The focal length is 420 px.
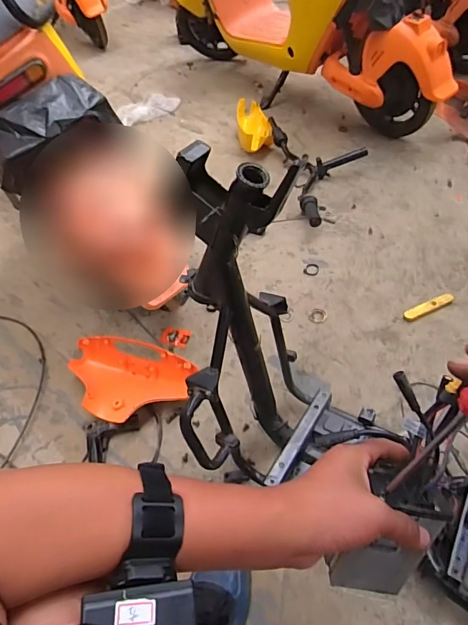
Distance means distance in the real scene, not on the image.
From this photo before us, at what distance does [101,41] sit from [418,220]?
2.16 meters

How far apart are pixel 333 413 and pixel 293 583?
0.999 ft

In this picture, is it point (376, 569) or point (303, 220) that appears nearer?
point (376, 569)

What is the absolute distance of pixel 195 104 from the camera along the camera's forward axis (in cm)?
195.9

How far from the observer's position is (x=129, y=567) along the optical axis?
10.88 inches

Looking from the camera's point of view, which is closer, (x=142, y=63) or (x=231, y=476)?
(x=231, y=476)

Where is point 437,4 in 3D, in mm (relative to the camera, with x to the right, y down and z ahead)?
(832, -1258, 1736)

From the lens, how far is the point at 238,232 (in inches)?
21.30

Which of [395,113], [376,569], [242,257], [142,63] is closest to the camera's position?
[376,569]

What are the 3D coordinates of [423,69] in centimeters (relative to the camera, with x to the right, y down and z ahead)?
(59.4, -75.8, 132.7)

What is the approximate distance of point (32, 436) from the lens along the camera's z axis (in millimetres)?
908

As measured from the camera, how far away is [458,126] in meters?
1.58

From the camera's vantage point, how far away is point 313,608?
68.0 centimetres

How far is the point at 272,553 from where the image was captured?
302mm

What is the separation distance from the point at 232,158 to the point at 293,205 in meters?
0.41

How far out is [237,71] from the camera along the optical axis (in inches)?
84.63

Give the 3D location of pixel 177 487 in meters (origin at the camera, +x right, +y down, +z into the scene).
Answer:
(-0.041, 0.127, 0.308)

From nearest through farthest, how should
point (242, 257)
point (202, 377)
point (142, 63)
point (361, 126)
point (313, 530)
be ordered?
point (313, 530)
point (202, 377)
point (242, 257)
point (361, 126)
point (142, 63)

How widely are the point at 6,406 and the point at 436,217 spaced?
4.216 ft

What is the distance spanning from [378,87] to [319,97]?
17.60 inches

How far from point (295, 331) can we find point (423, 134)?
1013 millimetres

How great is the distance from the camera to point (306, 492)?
1.025 feet

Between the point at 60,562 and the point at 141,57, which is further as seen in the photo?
the point at 141,57
